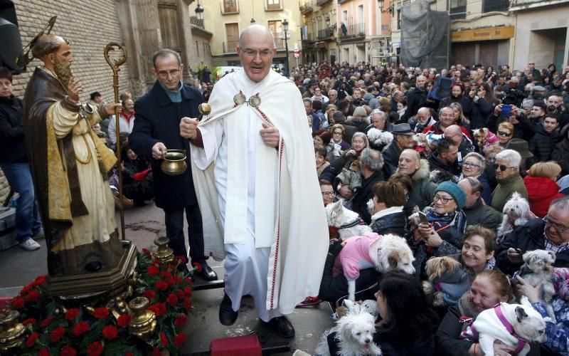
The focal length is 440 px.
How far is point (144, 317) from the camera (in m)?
2.52
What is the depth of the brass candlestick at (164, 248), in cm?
327.3
